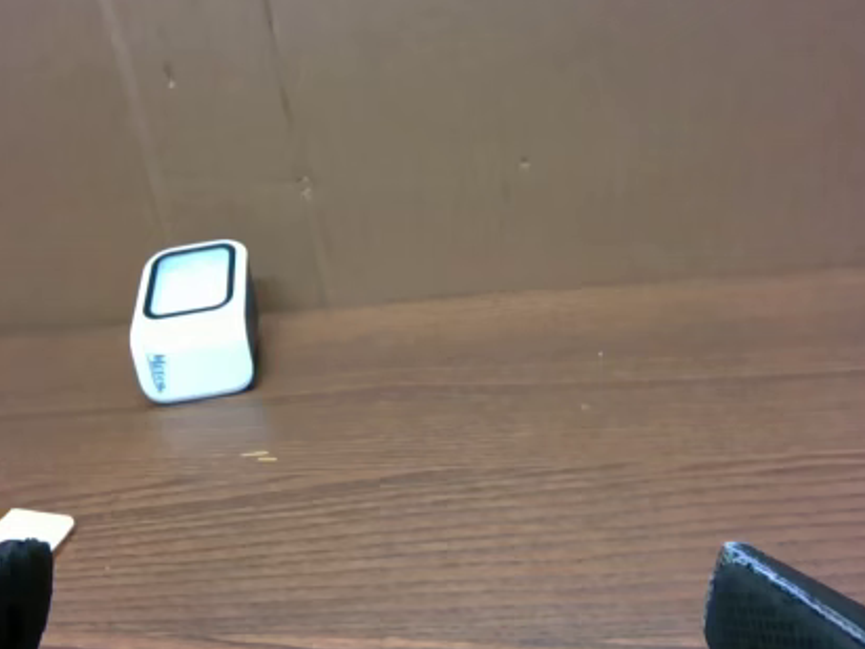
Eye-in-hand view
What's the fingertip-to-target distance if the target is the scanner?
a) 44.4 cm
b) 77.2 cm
a
